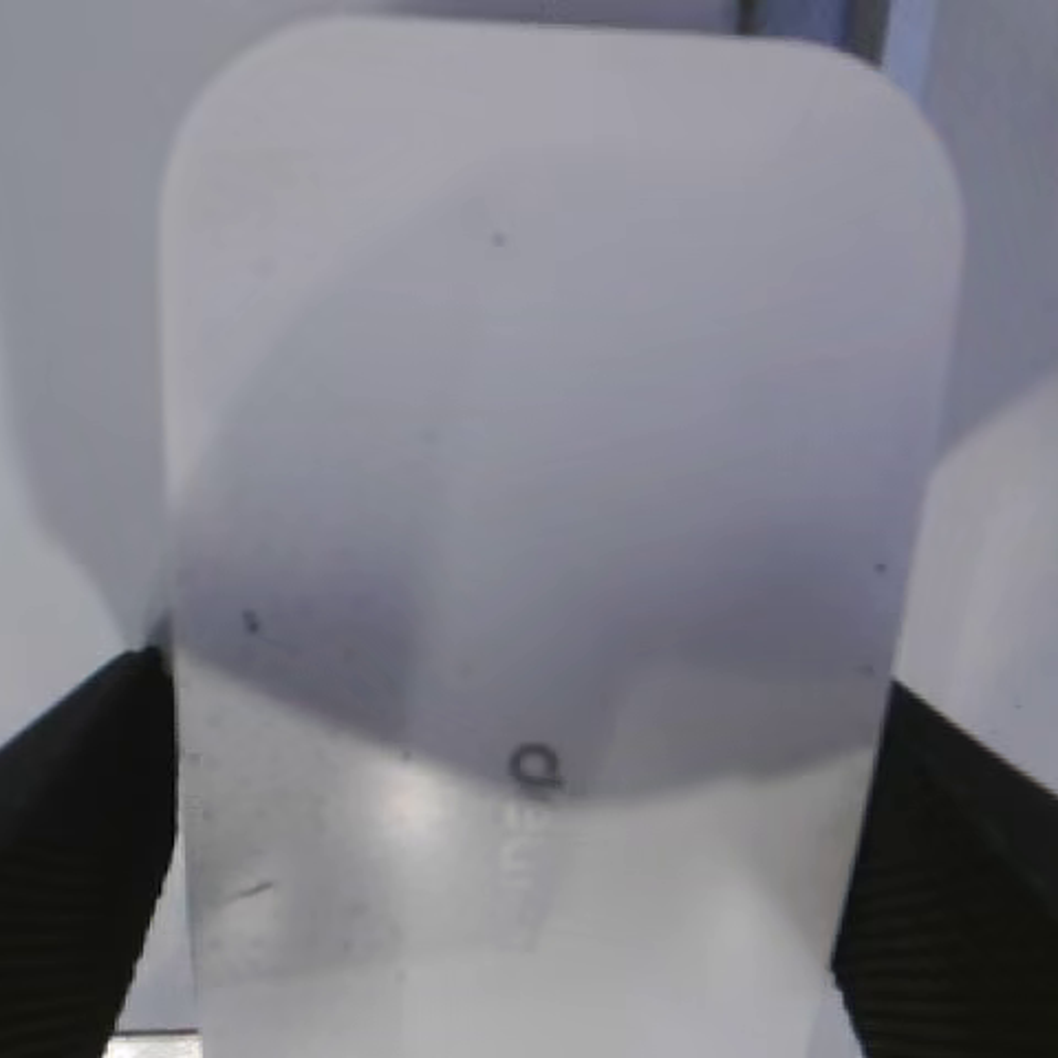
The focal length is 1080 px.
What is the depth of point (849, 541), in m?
0.091
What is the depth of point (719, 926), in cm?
10.4
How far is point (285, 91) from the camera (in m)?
0.083
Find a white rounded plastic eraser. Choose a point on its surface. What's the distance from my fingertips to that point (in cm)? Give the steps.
Where the fingertips would meet: pixel (479, 715), depth ≈ 12.1 cm
White rounded plastic eraser: pixel (554, 441), depth ≈ 8.8 cm
Forward = object depth - fingertip depth = 8.8 - 12.1 = -3.3 cm
Right of the fingertips ≈ 0.6 cm
Down from the fingertips ≈ -2.9 cm
Straight-line distance = sqrt(forward^2 + right^2 + down^2) = sqrt((-3.3)^2 + 0.6^2 + (-2.9)^2) = 4.4 cm
